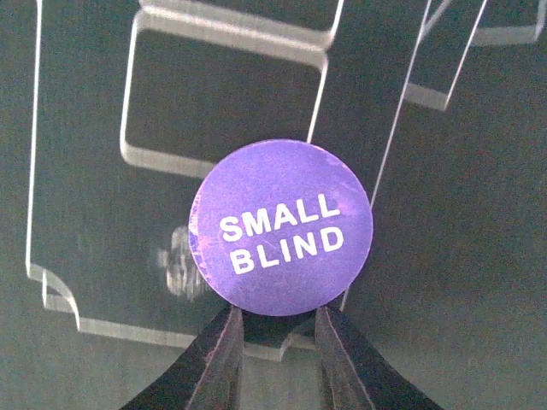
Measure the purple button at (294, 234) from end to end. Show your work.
Actual span ≈ 4.5 cm
Edge pixels: (200, 187), (360, 267)
Span in the image = sqrt((360 - 200)^2 + (267 - 187)^2) = 179 px
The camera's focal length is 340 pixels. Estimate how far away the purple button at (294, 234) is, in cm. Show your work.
Depth = focal length * actual span / span in the image = 340 * 4.5 / 179 = 8.5 cm
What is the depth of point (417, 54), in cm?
7.9
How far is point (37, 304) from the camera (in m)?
0.091
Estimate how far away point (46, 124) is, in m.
0.080
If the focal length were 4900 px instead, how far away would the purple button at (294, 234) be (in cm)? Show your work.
Depth = focal length * actual span / span in the image = 4900 * 4.5 / 179 = 123.2 cm
